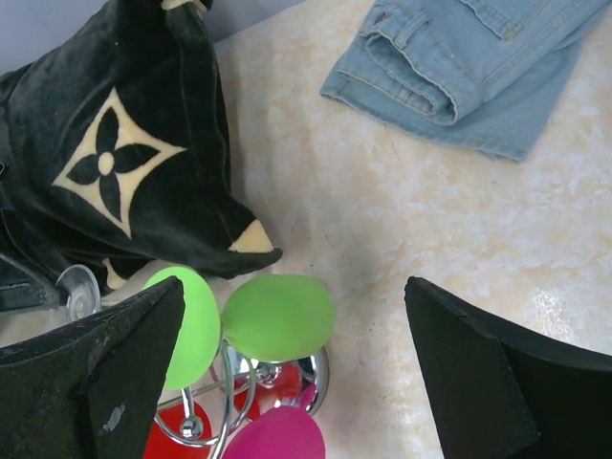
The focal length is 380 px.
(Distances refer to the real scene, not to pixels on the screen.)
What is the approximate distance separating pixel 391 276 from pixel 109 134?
351 mm

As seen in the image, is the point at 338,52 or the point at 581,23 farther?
the point at 338,52

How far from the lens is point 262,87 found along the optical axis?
564mm

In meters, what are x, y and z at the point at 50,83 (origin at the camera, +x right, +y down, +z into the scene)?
(-0.298, -0.173, 0.431)

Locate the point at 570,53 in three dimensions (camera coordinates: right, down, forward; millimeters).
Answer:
(278, -189, 390)

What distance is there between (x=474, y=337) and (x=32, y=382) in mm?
94

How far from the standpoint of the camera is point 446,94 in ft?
1.32

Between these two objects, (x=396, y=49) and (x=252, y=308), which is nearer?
(x=252, y=308)

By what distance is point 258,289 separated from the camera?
323mm

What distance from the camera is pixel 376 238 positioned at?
0.46 m

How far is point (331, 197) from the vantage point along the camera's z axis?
1.609 ft

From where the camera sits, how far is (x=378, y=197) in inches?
18.32

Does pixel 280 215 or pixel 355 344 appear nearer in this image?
pixel 355 344

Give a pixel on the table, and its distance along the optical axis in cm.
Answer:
(373, 239), 45.9 cm

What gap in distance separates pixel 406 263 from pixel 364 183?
114mm

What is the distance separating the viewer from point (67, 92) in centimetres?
41.5

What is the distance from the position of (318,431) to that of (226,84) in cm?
50.7

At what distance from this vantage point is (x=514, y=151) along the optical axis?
389 millimetres
